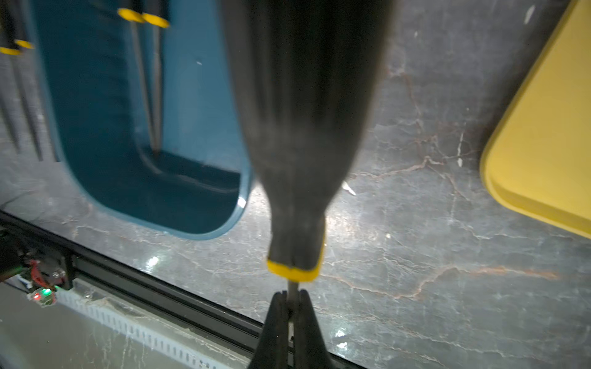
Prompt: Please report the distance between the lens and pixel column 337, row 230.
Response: 19.8 centimeters

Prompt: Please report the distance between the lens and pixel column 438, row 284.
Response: 18.9 centimeters

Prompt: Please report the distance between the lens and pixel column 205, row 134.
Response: 20.0 centimeters

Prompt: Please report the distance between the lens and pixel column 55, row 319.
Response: 37.1 centimeters

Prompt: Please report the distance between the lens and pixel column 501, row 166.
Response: 14.9 centimeters

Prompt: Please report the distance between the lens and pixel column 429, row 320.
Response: 20.1 centimeters

